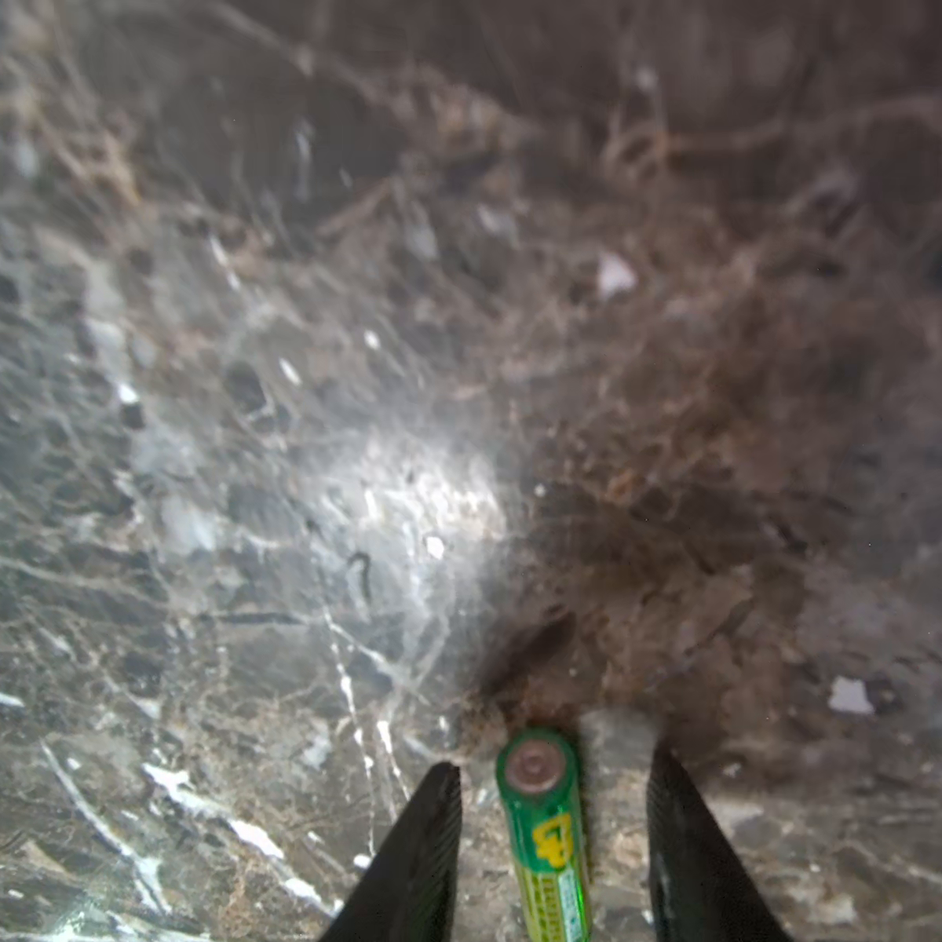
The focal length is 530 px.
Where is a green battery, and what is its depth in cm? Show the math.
Position in the image: (537, 760)
Opposite edges: (511, 840), (583, 832)
Size in the image = √((583 − 511)² + (840 − 832)²) = 72 px
Real size ≈ 1.3 cm
Distance = focal length × real size ÷ size in the image = 530 × 1.3 ÷ 72 = 9.6 cm
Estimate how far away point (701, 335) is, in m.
0.062
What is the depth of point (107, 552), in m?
0.095
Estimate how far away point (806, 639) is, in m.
0.078
